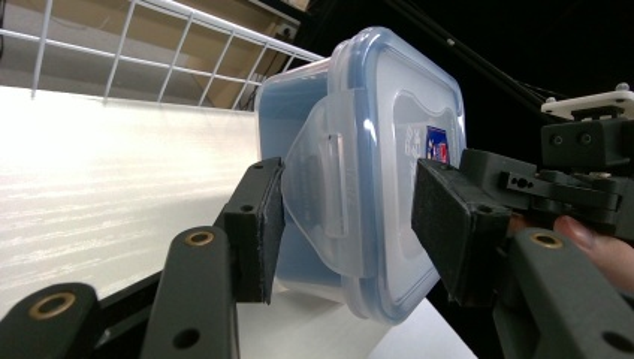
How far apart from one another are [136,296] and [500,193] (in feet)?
0.532

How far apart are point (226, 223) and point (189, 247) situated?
0.011 metres

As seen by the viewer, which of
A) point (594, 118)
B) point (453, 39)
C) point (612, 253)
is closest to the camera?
point (612, 253)

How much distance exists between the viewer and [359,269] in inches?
4.32

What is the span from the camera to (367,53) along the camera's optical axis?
0.329 ft

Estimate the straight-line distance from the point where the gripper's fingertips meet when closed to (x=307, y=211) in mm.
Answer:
21

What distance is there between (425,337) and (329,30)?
119.5cm

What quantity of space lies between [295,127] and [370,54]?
4.7cm

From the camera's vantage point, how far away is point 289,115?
0.139 meters

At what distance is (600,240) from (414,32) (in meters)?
1.170

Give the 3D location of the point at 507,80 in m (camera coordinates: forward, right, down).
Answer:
(1.041, 0.615, -0.323)

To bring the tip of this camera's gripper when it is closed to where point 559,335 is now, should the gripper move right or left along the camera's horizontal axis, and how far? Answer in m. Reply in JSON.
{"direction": "right", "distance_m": 0.025}

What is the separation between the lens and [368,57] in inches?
3.97

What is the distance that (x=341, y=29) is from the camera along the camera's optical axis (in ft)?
4.249

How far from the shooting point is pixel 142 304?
6.6 centimetres

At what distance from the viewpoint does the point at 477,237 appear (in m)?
0.070

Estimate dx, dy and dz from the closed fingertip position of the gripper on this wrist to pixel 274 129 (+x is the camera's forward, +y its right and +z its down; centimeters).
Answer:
(3.4, -2.9, -2.4)

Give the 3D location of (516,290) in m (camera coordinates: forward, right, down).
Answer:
(0.064, 0.040, 0.022)

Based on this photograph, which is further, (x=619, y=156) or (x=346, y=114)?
(x=619, y=156)

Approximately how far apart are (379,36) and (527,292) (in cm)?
8.6

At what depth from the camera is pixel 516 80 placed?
110.8 centimetres

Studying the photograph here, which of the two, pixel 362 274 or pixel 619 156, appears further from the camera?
pixel 619 156

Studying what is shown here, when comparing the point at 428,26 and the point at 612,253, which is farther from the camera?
the point at 428,26

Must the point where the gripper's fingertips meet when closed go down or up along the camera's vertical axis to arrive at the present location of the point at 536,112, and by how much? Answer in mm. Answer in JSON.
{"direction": "up", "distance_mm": 215}

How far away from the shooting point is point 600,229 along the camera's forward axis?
15.6cm

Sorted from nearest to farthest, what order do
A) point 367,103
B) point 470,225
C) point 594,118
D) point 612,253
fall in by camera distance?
point 470,225
point 367,103
point 612,253
point 594,118

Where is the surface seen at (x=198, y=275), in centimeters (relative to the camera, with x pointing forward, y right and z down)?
(5.8, -2.1, 1.7)
